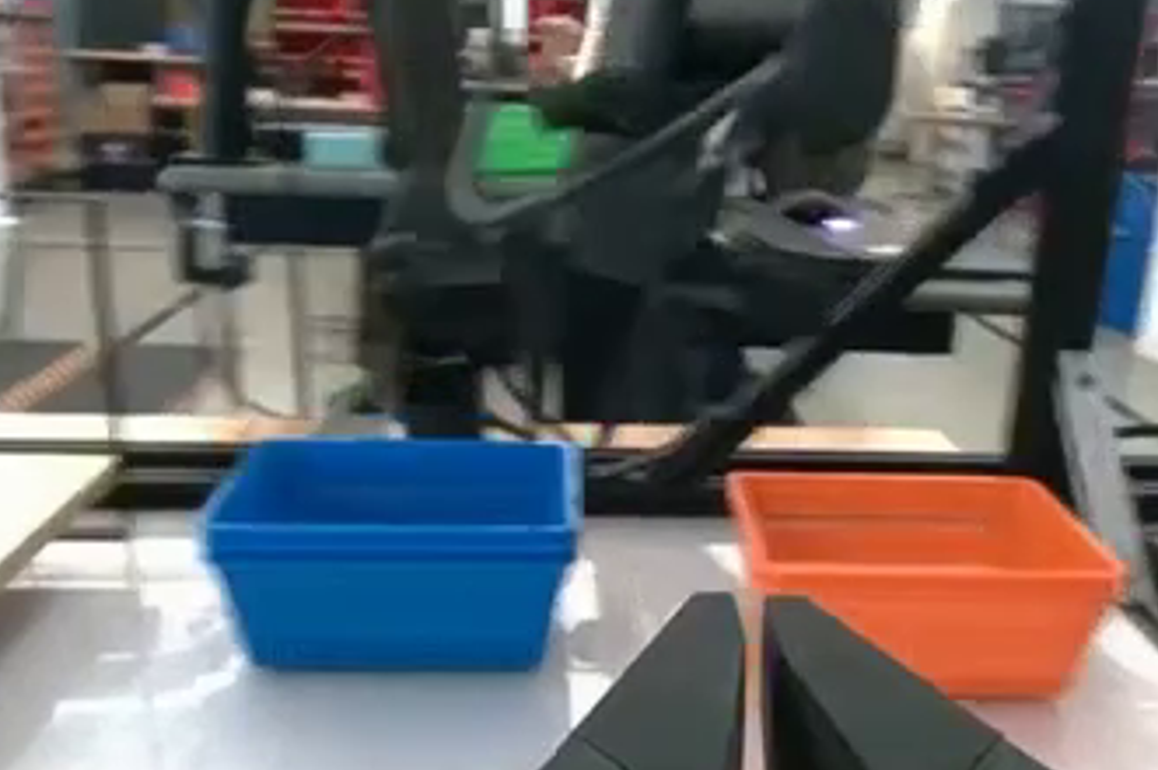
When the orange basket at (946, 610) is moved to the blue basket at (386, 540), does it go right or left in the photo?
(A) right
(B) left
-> B
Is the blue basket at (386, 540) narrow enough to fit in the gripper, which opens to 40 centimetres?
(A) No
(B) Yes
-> B
